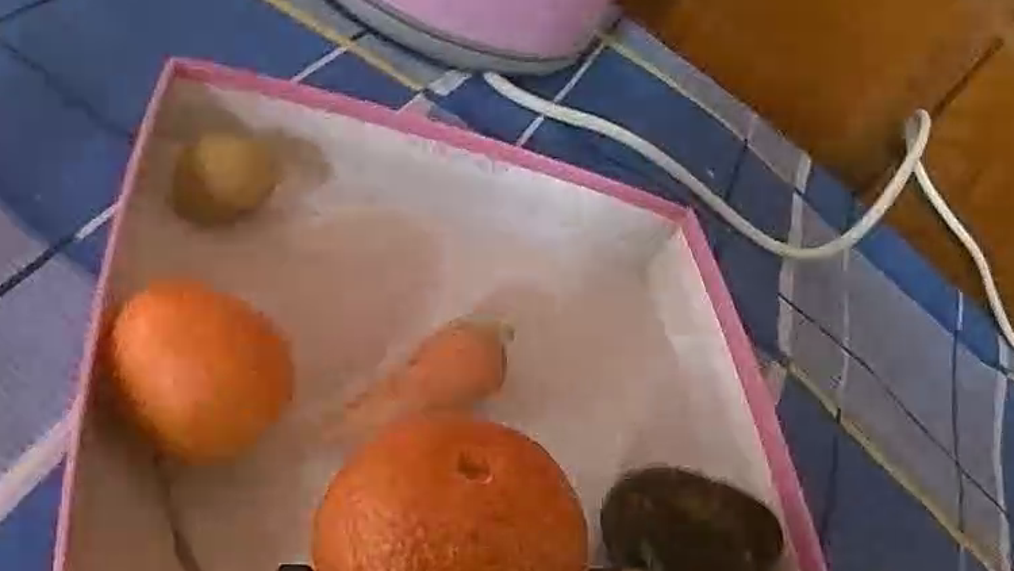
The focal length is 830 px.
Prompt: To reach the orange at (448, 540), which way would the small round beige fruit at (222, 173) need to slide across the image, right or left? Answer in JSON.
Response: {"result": "right"}

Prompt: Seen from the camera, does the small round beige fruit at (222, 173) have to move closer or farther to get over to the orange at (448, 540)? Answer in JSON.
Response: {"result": "closer"}

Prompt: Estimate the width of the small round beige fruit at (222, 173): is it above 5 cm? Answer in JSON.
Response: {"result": false}

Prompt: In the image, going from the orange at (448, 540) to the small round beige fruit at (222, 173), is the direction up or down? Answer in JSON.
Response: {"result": "up"}

